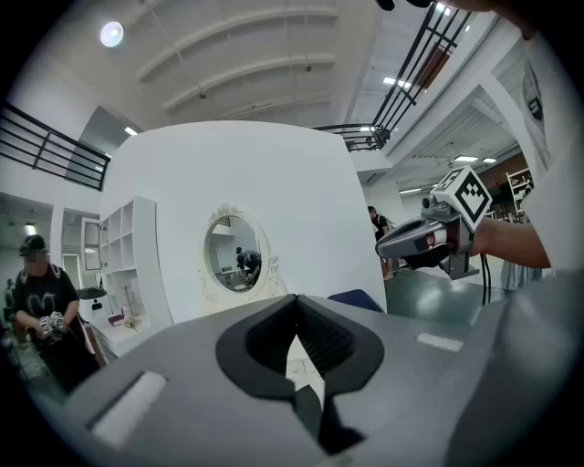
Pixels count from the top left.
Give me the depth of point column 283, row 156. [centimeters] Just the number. 98.4
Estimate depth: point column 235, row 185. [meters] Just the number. 0.972
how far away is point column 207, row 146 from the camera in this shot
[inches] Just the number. 40.7
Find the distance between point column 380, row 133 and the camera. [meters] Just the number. 2.961
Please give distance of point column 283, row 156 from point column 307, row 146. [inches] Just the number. 8.3
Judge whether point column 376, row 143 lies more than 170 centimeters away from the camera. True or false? True
